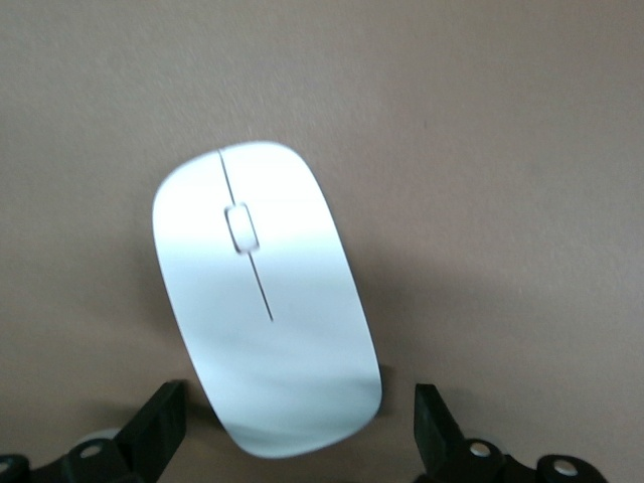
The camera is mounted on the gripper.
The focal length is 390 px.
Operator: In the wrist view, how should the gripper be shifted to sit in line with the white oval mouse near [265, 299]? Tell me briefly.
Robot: That's 0.011 meters to the left and 0.046 meters up.
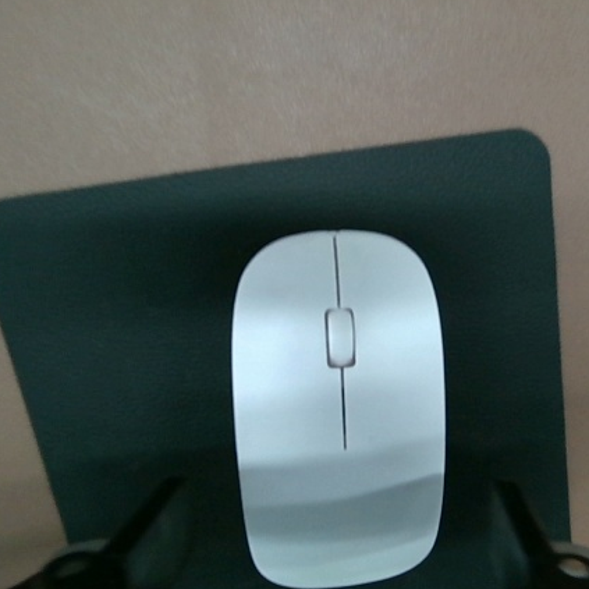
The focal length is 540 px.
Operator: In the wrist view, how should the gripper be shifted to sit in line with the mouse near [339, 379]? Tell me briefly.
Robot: That's 0.000 meters to the left and 0.038 meters up.
